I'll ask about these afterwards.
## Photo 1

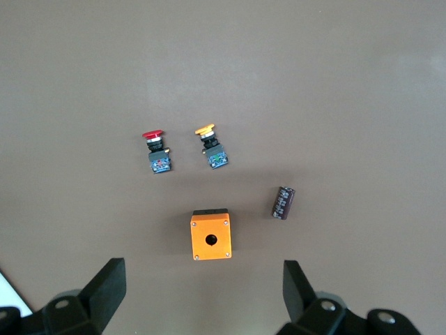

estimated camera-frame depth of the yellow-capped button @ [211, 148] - 19.9 inches
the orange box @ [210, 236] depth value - 20.3 inches
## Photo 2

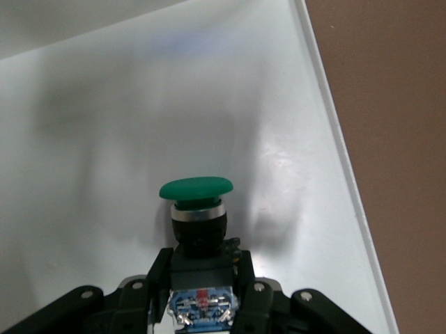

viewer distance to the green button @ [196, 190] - 5.4 inches
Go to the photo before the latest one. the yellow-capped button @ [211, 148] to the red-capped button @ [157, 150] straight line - 4.0 inches
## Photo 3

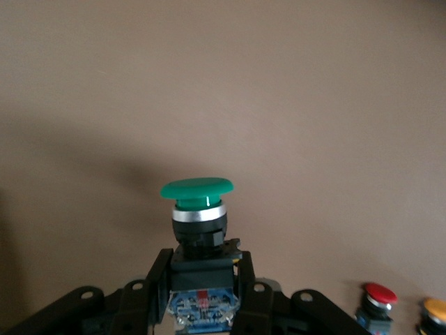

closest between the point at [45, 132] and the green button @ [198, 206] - the green button @ [198, 206]
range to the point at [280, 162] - 14.0 inches
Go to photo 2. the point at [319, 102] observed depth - 6.8 inches
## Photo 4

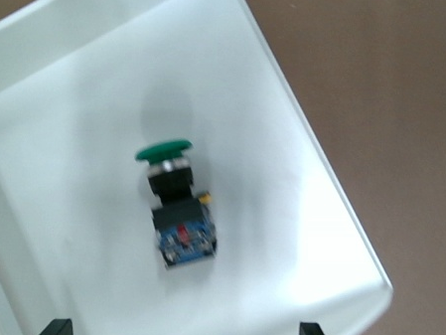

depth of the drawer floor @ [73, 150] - 11.3 inches
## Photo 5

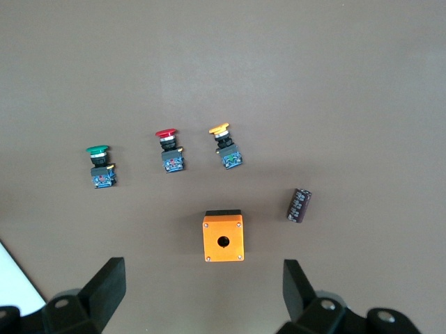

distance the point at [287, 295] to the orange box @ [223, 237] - 14.6 inches
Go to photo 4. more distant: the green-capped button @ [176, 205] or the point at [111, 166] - the point at [111, 166]
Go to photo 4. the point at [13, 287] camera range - 11.0 inches
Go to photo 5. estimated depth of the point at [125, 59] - 19.4 inches
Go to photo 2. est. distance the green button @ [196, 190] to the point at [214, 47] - 3.6 inches
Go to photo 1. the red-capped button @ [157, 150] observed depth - 20.0 inches
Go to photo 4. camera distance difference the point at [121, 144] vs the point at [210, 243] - 1.7 inches
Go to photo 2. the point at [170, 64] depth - 6.6 inches
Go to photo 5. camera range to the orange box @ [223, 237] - 19.7 inches
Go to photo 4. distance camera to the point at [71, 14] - 10.2 inches
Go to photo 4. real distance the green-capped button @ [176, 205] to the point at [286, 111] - 4.1 inches
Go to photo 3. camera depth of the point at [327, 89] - 13.9 inches
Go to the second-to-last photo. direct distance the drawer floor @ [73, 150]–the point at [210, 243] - 5.1 inches
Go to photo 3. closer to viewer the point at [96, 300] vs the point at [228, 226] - the point at [96, 300]
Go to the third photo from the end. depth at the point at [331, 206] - 14.5 inches
